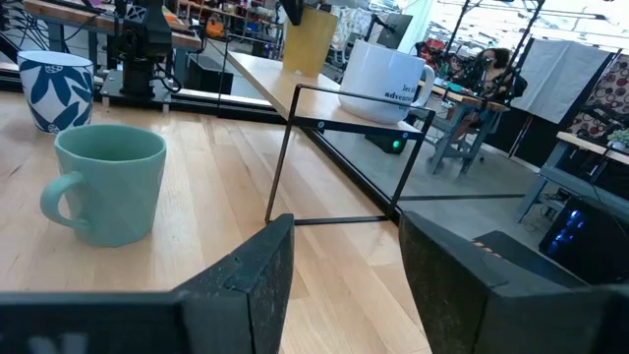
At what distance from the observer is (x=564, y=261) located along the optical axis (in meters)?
2.59

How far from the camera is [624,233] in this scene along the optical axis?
2.20 m

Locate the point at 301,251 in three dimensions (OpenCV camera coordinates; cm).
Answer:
(-1.3, 8.6, 36.3)

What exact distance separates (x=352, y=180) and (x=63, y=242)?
418mm

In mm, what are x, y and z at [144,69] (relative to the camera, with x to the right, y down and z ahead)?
(-329, -209, 622)

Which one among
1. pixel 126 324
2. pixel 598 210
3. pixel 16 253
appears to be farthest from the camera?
pixel 598 210

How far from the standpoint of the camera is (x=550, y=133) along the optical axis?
4.32 metres

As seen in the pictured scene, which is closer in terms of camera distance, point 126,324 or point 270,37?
point 126,324

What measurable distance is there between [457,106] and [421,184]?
3.458ft

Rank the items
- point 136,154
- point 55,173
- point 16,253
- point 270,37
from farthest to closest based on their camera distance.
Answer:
point 270,37 > point 55,173 > point 136,154 > point 16,253

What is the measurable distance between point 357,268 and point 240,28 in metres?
4.78

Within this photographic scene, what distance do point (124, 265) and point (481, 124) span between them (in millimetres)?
4180

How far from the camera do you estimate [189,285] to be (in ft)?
0.20

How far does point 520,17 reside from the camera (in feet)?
12.55

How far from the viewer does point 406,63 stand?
376 mm

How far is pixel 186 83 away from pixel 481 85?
3.11 metres

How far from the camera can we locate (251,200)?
43.2 centimetres

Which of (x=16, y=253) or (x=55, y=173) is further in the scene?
(x=55, y=173)

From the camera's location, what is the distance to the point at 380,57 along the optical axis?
0.37 m

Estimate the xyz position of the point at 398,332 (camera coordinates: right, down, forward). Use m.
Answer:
(0.080, 0.146, 0.294)

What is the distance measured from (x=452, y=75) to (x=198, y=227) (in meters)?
4.13

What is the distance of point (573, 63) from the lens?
3.85 metres

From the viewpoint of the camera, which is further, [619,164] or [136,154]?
[619,164]
